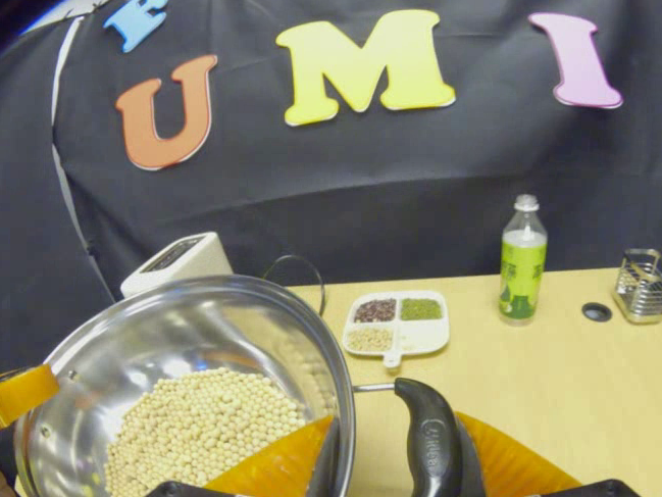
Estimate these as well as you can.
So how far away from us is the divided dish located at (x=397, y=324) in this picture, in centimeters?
About 48.3 centimeters.
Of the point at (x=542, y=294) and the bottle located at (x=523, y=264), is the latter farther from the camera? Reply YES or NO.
NO.
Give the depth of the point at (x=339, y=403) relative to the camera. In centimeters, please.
About 12.8 centimeters.
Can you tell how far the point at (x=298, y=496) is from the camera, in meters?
About 0.069 meters.
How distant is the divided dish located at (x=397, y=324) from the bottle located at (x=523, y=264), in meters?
About 0.216 meters.
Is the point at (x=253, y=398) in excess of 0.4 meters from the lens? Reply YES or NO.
NO.
